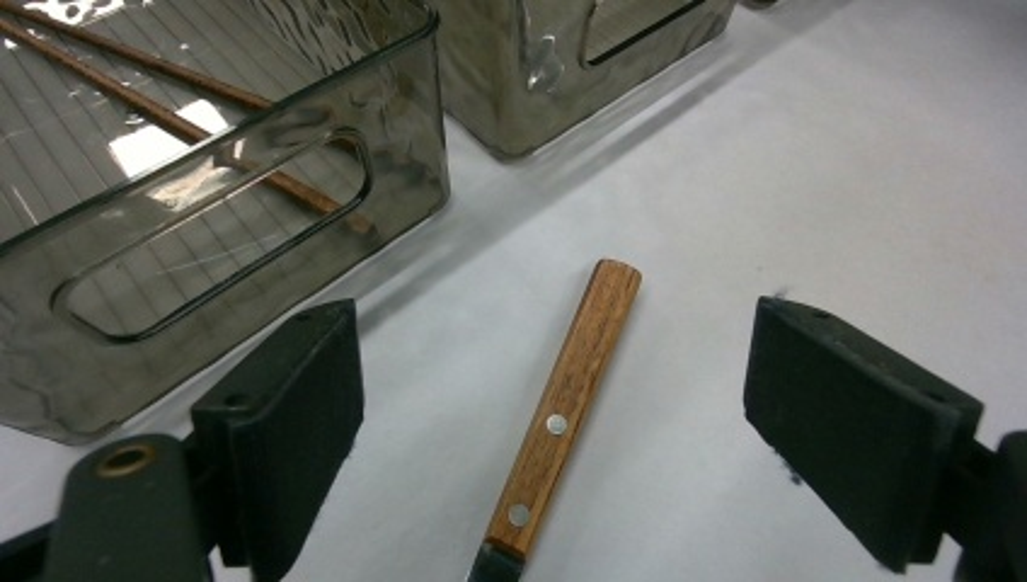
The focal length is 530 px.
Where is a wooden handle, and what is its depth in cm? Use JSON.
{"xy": [604, 309], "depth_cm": 17.4}
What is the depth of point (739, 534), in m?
0.151
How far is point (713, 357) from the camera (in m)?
0.178
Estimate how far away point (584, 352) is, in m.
0.167
